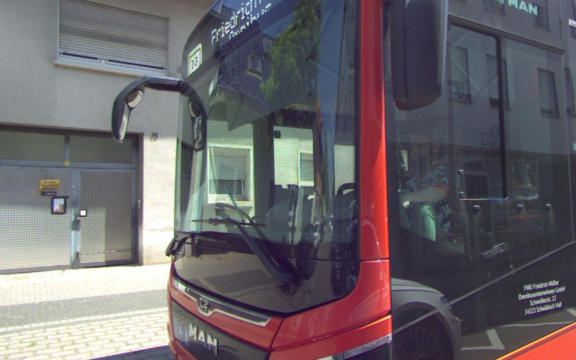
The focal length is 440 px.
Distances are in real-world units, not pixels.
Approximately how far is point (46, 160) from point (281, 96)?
7262mm

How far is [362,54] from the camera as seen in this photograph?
2416 mm

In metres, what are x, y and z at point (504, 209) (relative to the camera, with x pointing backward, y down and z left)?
(-2.42, 0.16, -1.19)

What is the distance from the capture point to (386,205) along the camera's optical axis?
2.07 m

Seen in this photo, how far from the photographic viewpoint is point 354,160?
478cm

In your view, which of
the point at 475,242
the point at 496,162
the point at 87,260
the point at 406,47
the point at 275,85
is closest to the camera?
the point at 406,47

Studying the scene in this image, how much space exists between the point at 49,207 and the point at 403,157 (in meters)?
8.47

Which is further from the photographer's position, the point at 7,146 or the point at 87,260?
the point at 87,260

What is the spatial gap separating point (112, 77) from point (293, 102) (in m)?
7.24

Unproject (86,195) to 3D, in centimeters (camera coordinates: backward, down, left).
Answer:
(-903, 32, 420)

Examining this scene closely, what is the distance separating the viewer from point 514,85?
272 centimetres

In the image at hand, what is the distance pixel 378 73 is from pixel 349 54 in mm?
306

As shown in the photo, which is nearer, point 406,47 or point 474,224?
point 406,47

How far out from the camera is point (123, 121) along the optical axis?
9157mm

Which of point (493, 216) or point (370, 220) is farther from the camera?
point (493, 216)

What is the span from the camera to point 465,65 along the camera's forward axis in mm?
1914

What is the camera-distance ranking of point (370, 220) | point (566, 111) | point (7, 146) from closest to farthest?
1. point (370, 220)
2. point (566, 111)
3. point (7, 146)

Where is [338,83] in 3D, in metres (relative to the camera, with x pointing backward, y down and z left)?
(-2.60, -0.55, -0.30)

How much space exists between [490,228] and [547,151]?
593mm

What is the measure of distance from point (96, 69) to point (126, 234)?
3.39 meters

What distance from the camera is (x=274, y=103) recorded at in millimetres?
3202

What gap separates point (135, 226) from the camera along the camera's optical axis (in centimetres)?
952

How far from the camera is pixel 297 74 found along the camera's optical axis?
9.83 ft
